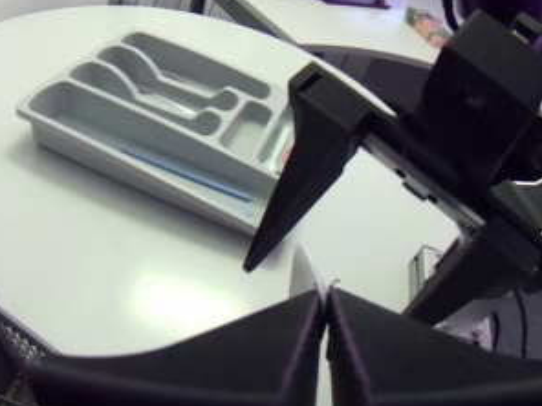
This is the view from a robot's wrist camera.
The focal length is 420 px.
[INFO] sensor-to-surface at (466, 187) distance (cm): 17
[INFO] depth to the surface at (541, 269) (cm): 16
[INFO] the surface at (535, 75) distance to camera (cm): 12
